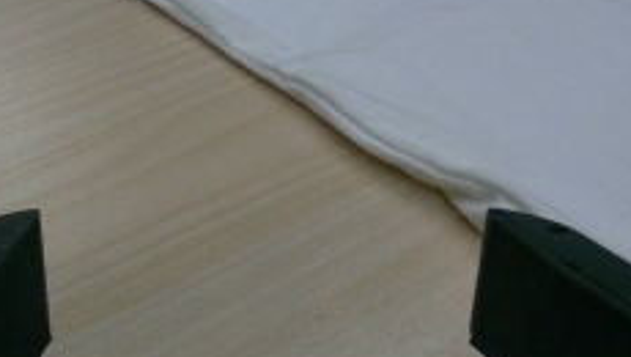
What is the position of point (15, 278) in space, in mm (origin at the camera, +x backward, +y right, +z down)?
(-79, -43, 14)

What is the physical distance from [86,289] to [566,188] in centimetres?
13.1

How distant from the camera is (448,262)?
0.16 meters

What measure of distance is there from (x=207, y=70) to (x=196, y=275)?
0.09 metres

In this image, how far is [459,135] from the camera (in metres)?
0.18

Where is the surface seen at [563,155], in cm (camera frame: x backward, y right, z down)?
(-18.5, 7.0, -0.6)

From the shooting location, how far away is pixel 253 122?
7.47 inches

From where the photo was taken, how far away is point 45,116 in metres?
0.18

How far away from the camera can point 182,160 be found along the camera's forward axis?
0.572 ft

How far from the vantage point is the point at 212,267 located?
0.483 feet

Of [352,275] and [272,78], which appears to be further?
[272,78]

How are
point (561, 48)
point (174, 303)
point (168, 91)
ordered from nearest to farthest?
point (174, 303)
point (168, 91)
point (561, 48)

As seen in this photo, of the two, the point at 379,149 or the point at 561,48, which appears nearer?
the point at 379,149

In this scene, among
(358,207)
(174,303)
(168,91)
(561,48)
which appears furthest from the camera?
(561,48)

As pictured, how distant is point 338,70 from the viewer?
0.20 meters

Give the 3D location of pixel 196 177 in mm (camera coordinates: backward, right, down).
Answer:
(-170, -35, 0)

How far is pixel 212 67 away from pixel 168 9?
1.68 inches

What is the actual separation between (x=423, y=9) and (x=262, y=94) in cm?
7.9

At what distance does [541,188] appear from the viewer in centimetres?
17.4

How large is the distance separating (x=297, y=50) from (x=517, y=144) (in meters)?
0.08

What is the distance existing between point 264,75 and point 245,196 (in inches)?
2.17

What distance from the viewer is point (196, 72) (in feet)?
0.68

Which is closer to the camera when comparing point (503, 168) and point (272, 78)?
point (503, 168)
